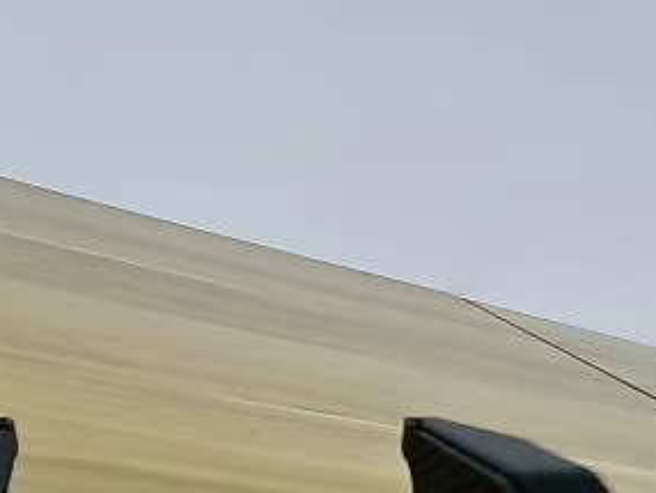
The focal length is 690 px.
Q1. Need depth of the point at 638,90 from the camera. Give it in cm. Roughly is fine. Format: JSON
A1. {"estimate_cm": 71}

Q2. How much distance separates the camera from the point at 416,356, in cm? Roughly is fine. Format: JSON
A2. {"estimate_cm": 52}

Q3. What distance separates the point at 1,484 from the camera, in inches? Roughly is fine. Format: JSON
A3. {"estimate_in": 3}

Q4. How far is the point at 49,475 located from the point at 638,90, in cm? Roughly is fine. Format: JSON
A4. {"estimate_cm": 65}

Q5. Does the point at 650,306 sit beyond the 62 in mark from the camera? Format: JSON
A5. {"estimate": false}

